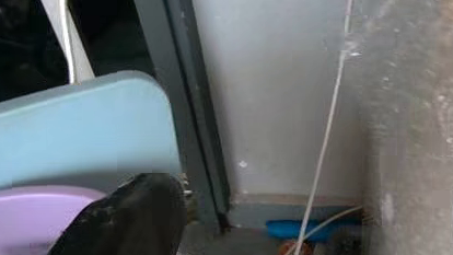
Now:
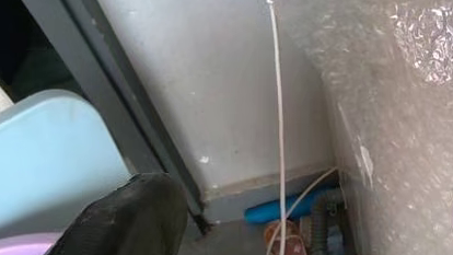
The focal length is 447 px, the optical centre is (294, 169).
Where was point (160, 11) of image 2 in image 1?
[243, 21]
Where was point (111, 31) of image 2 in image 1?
[195, 27]
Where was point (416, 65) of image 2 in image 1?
[448, 140]
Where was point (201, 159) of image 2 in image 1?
[240, 163]
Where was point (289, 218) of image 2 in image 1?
[306, 241]
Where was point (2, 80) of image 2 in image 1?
[86, 42]
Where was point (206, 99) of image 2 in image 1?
[261, 109]
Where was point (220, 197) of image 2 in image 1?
[247, 203]
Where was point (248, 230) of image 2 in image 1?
[266, 241]
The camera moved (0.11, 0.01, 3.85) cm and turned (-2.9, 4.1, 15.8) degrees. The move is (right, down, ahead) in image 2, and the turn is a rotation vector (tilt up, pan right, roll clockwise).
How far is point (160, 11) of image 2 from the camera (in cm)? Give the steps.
Match in image 1: (243, 21)
Lens distortion: small
Corrected for the turn = (243, 21) rotated by (2.9, -4.1, -15.8) degrees = (167, 18)
Parallax in x = 167 - 160 = 7 px, too small to triangulate
Estimated depth ≈ 75.4 cm
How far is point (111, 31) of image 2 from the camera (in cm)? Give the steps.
Match in image 1: (195, 27)
Lens distortion: small
Corrected for the turn = (195, 27) rotated by (2.9, -4.1, -15.8) degrees = (120, 37)
Parallax in x = 120 - 111 = 9 px, too small to triangulate
Estimated depth ≈ 75.6 cm
